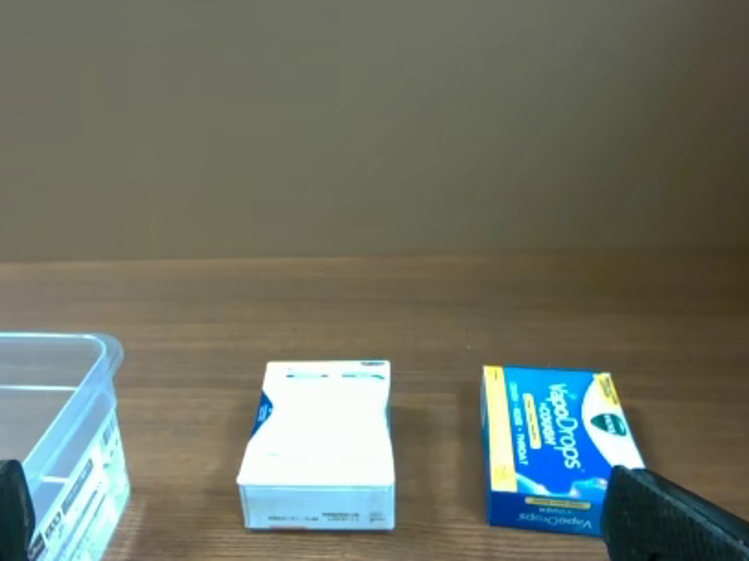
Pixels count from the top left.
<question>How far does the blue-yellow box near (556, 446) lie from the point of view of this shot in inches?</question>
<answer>12.8 inches.</answer>
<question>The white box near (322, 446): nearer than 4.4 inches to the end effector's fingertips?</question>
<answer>Nope.</answer>
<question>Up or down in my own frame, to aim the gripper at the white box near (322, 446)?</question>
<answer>Down.</answer>
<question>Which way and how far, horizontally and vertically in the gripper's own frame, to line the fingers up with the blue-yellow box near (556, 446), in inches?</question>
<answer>Right by 4.8 inches, down by 5.9 inches.</answer>
